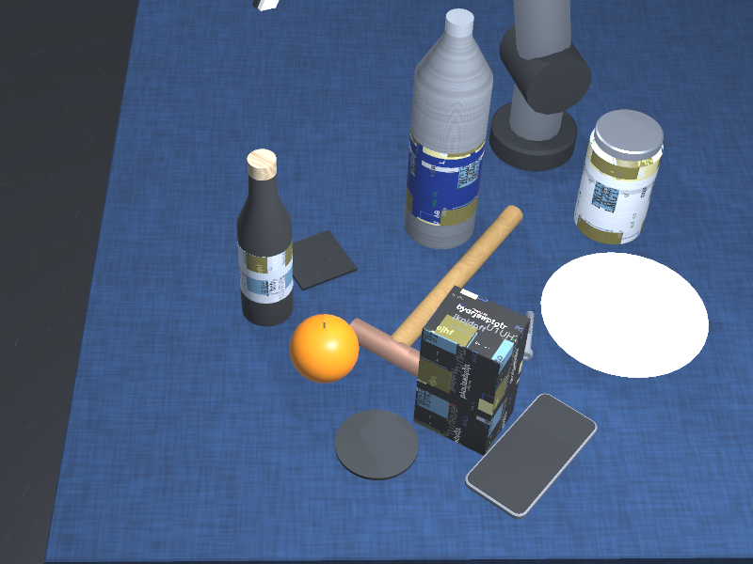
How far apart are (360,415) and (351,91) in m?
0.561

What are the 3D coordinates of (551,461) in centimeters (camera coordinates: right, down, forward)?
(18.4, 18.9, 134.2)

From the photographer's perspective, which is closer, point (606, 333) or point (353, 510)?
point (353, 510)

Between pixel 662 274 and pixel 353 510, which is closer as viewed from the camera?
pixel 353 510

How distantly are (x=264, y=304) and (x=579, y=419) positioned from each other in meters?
0.371

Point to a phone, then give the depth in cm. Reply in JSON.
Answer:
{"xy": [531, 456], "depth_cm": 134.5}

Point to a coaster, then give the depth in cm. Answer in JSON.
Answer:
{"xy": [376, 445], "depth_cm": 135.3}

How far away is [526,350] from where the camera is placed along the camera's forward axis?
1.435 meters

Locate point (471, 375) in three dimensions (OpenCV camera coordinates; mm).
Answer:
(95, 94, 1274)

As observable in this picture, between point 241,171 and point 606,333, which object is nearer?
point 606,333

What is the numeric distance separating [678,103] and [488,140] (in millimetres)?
283

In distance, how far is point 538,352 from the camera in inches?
57.22

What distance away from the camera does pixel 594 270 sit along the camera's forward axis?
1.524 metres

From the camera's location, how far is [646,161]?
1479mm

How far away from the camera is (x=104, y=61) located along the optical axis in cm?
280.5

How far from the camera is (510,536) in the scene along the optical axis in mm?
1287

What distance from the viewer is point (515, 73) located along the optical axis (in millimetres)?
1586

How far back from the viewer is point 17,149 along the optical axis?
2.598 metres

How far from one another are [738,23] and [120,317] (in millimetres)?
1035
